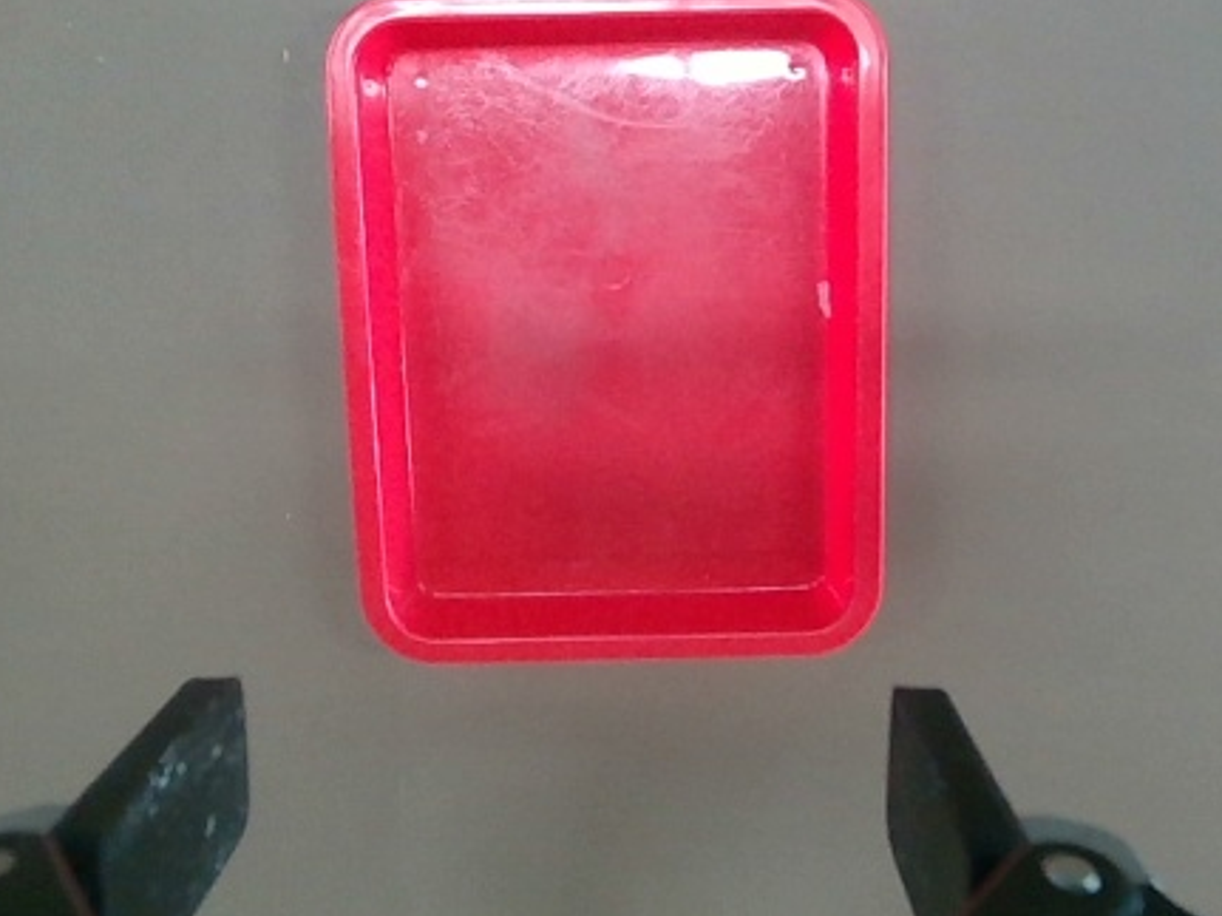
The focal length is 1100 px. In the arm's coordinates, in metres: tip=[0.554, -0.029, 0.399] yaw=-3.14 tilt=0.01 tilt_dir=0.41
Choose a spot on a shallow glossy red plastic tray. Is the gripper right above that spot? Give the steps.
Shallow glossy red plastic tray: pixel (611, 316)
Where the gripper would land: (630, 332)
Gap right in the image ≈ -0.010 m
Gap up in the image ≈ 0.008 m
Image right, in the arm's axes = (cos(yaw), sin(yaw)) = (cos(-3.14), sin(-3.14)) = (-1.000, -0.002)
Image up, in the arm's axes = (-sin(yaw), cos(yaw)) = (0.002, -1.000)
Move = gap right · image right + gap up · image up = -0.010 · (-1.000, -0.002) + 0.008 · (0.002, -1.000) = (0.010, -0.008) m
Target = tip + move = (0.554, -0.029) + (0.010, -0.008) = (0.564, -0.037) m
Length of the move = √(0.010² + (-0.008)²) = 0.013 m
Lined up (within 0.02 m)? 0.013 < 0.02, so yes
